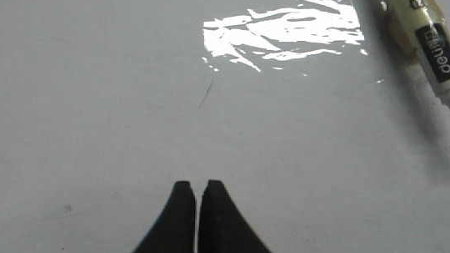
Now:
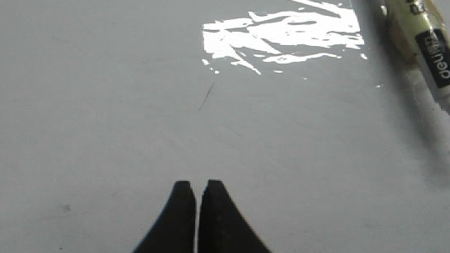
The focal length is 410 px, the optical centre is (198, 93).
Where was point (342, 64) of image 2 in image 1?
[342, 60]
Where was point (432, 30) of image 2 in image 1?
[432, 25]
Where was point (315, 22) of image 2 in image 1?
[314, 18]
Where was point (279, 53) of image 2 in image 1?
[279, 49]
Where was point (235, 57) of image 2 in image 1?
[234, 54]
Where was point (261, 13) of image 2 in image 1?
[260, 10]
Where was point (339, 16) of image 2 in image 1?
[339, 12]
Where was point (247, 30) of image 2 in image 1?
[246, 27]
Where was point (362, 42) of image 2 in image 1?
[361, 37]
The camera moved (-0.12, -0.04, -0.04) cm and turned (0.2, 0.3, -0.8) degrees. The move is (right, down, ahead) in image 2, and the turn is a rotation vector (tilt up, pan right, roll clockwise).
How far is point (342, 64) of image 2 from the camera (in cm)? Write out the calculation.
Match in image 1: (342, 60)
Lens distortion: small
Without the rotation = (342, 60) rotated by (-0.2, -0.3, 0.8) degrees = (340, 63)
Disparity in x = 340 - 342 = -2 px, too small to triangulate
Depth by eye: about 22.3 cm
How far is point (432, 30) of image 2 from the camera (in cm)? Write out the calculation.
Match in image 1: (432, 25)
Lens distortion: small
Without the rotation = (432, 25) rotated by (-0.2, -0.3, 0.8) degrees = (430, 30)
Disparity in x = 430 - 432 = -2 px, too small to triangulate
Depth by eye: about 20.1 cm
